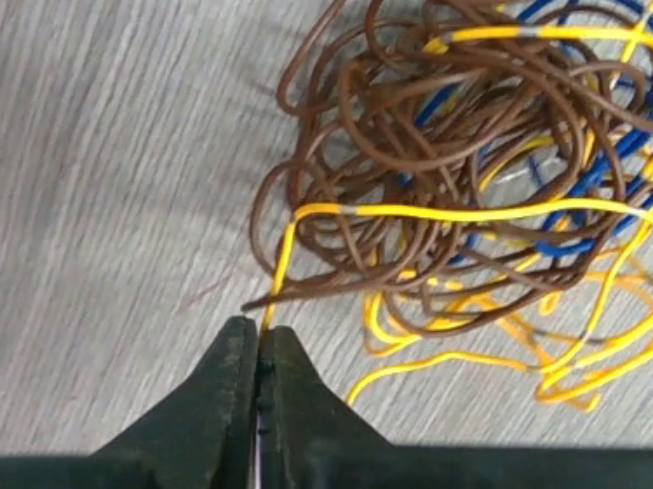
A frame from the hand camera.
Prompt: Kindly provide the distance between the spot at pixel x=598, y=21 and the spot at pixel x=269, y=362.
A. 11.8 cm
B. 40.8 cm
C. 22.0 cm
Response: A

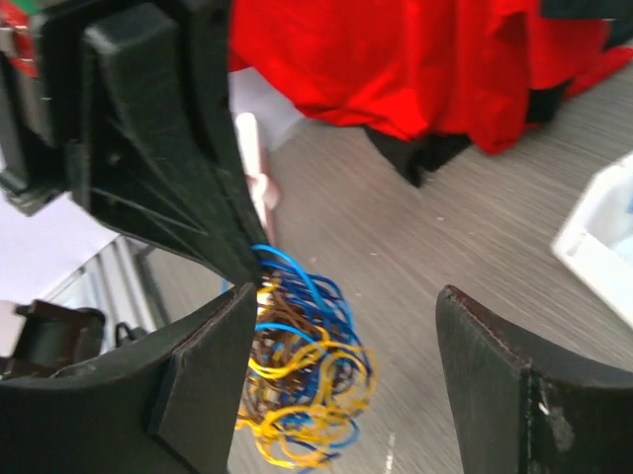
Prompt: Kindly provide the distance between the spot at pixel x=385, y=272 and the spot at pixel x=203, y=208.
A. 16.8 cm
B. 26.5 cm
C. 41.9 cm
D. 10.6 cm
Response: B

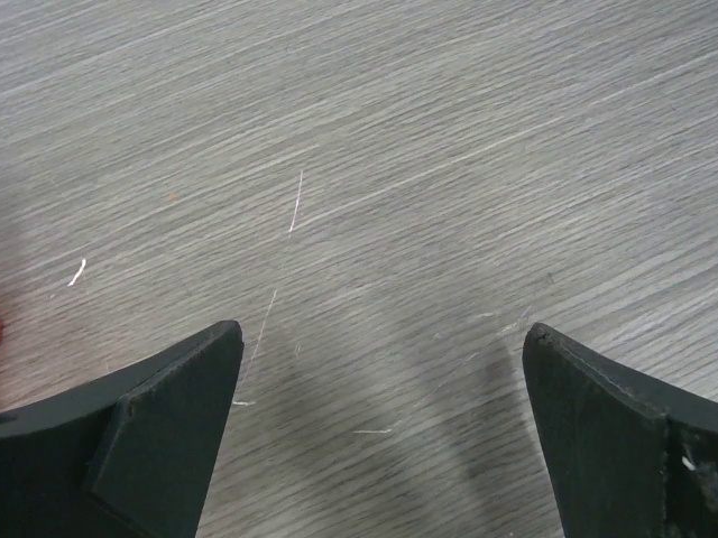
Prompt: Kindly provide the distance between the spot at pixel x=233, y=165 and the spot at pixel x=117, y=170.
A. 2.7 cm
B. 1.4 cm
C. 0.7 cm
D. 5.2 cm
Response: D

